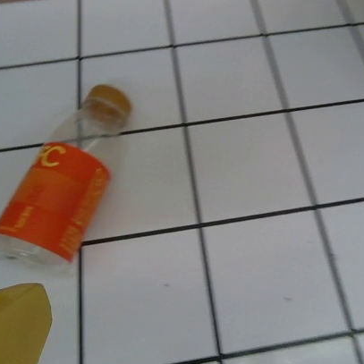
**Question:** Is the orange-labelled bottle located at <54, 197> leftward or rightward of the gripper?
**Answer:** Left.

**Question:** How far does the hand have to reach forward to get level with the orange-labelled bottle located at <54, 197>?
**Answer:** 14.1 cm.

